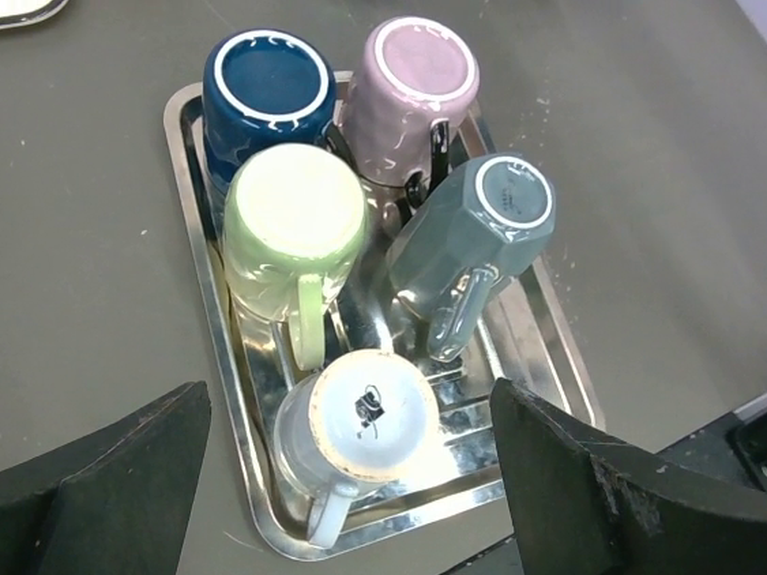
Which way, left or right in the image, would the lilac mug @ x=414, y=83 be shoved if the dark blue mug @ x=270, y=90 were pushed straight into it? right
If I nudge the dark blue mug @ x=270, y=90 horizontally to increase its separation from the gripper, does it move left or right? left
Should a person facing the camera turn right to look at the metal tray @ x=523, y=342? no
